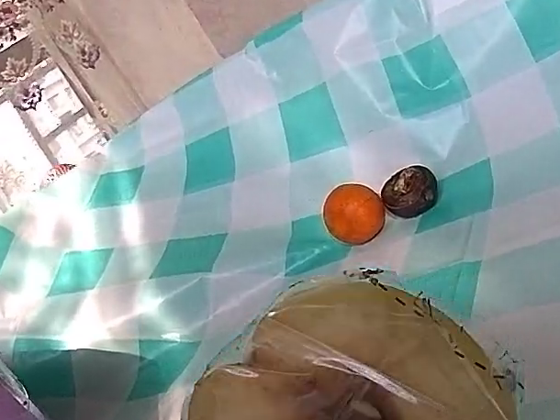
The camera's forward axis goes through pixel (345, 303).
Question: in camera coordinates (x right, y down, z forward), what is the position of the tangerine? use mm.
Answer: (3, -61, 389)

